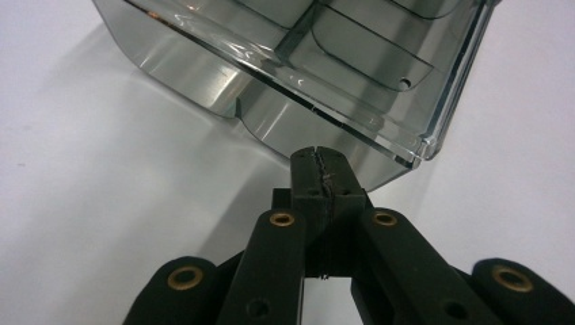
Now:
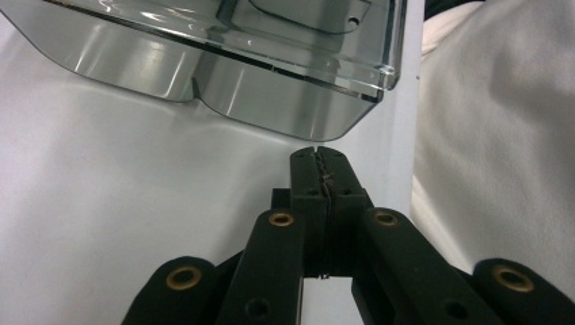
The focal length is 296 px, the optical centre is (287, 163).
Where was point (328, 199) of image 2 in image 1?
on the gripper
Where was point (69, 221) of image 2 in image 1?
hidden
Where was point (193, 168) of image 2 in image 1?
hidden
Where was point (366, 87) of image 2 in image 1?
moved
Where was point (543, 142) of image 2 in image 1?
out of view
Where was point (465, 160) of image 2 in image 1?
out of view
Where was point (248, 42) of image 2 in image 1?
moved
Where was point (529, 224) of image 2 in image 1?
out of view
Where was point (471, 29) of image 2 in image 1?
out of view
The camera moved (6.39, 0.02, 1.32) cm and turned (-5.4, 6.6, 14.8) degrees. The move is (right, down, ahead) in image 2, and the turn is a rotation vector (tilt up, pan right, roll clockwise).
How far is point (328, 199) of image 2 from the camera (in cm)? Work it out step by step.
In image 1: it moves with the camera, so can't triangulate
Depth ≈ 7.9 cm
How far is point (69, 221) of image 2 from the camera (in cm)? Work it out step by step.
In image 1: hidden, so can't triangulate
Depth ≈ 10.5 cm
